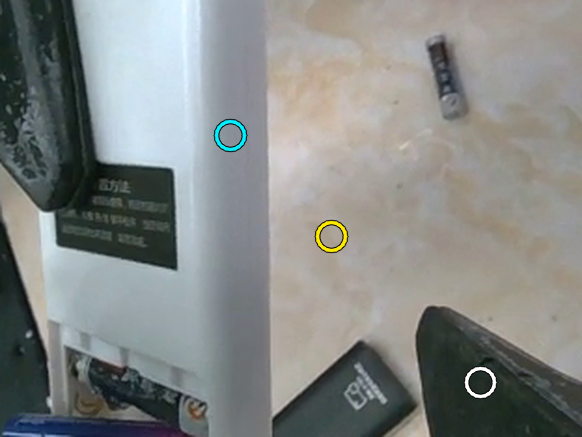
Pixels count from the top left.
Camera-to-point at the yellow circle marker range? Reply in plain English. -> About 0.407 m from the camera.
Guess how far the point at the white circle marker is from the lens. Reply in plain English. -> Maybe 0.119 m.
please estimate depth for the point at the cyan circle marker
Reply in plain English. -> Maybe 0.126 m.
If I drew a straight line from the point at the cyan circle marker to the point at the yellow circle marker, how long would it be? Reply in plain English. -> Around 0.283 m.
